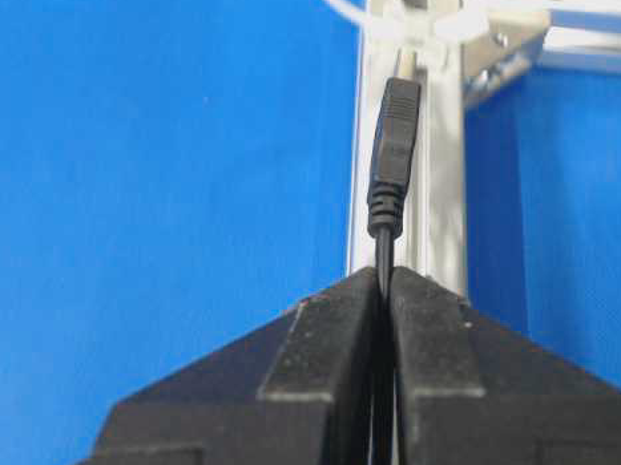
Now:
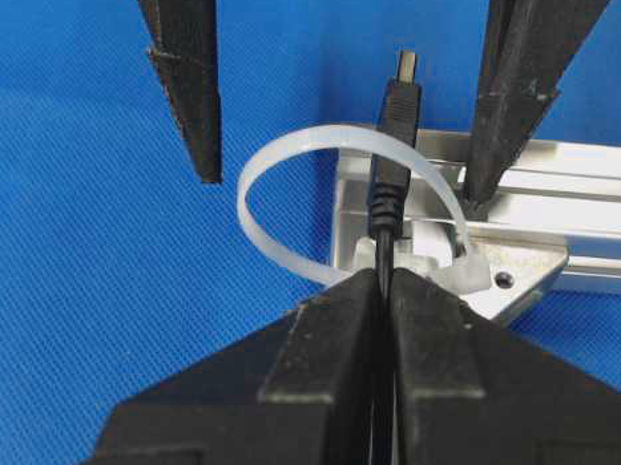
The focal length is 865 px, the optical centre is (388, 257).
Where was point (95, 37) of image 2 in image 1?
out of view
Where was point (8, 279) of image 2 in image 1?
[103, 45]
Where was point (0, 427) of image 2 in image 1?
[105, 146]
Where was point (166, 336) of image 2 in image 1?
[230, 89]
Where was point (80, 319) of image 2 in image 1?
[161, 75]
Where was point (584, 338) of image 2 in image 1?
[563, 102]
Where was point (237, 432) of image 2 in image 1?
on the gripper
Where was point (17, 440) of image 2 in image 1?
[118, 155]
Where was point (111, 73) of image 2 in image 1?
out of view
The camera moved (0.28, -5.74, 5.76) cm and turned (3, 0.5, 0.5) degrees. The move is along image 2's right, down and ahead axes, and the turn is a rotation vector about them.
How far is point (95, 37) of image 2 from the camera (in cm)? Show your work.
In image 1: out of view, so can't triangulate
Estimated depth ≈ 26.3 cm
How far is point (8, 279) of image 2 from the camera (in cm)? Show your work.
In image 1: (103, 45)
Lens distortion: small
With the camera's turn undone = (103, 45) rotated by (-3, -0.5, -0.5) degrees = (96, 94)
Disparity in y = 94 − 279 = -185 px
Pixels from centre = 94 − 257 = -163 px
Depth = (focal length × move down − pixels from centre × move ahead) / disparity = (865 × (-5.74) − (-163) × 5.76) / (-185) = (-4965.1 − (-938.88)) / (-185) = -4026.22 / (-185) = 21.8 cm
